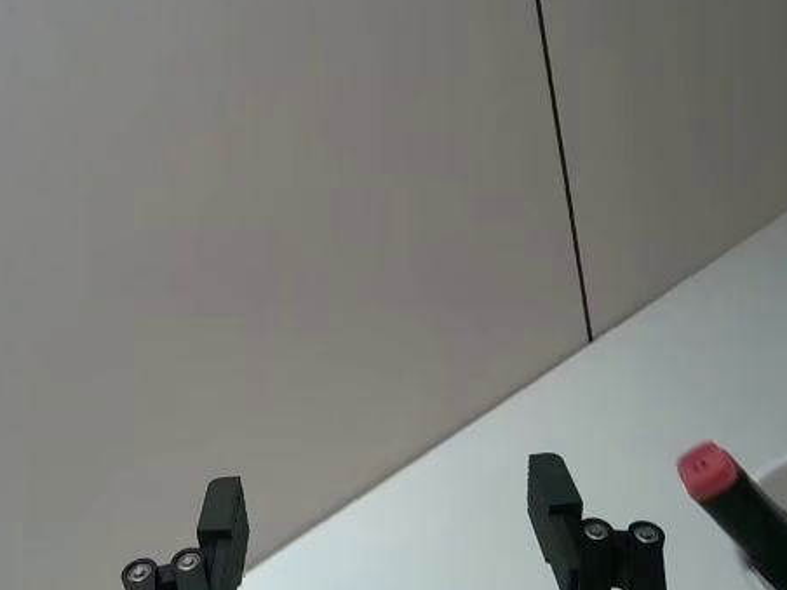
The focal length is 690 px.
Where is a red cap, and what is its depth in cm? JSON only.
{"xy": [707, 467], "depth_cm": 17.6}
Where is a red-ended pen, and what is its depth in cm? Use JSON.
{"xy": [777, 545], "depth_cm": 18.1}
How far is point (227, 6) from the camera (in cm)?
33.9
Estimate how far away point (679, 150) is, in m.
0.556
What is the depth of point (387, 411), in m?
0.432
